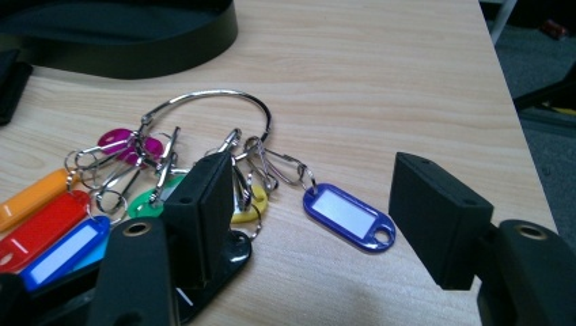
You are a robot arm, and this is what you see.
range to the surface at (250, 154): 17 centimetres
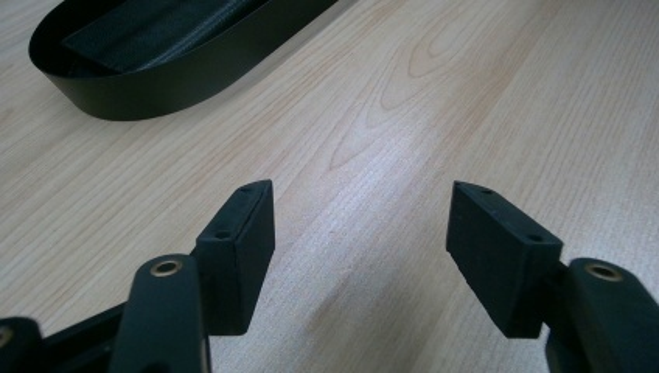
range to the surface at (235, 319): 7 centimetres
